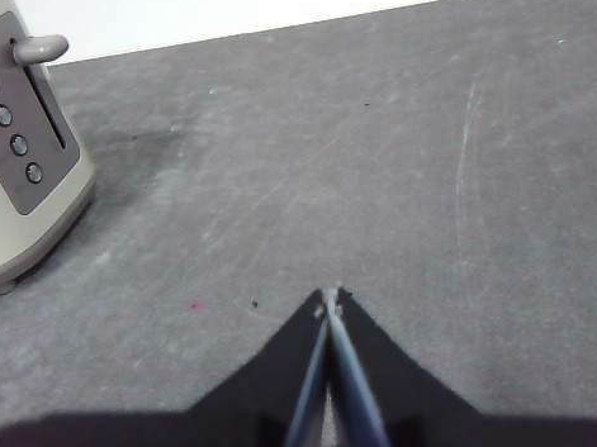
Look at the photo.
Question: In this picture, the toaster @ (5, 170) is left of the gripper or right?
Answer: left

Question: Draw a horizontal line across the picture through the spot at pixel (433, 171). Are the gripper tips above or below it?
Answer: below

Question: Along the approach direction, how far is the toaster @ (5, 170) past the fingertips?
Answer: approximately 22.7 cm

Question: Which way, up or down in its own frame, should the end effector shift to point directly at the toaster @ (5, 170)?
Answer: down

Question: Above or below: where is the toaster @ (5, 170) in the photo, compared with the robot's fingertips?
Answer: above

